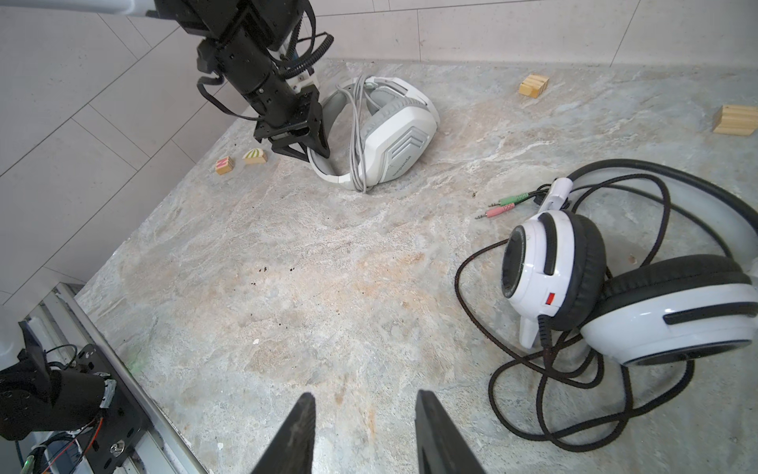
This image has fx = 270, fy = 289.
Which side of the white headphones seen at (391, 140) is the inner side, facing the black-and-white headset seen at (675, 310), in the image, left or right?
right

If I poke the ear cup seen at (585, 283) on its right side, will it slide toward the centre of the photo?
yes

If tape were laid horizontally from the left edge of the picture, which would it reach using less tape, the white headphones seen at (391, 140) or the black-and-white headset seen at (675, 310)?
the white headphones

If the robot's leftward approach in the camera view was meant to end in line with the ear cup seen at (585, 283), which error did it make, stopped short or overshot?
overshot

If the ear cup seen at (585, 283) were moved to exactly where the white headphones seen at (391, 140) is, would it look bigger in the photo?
no

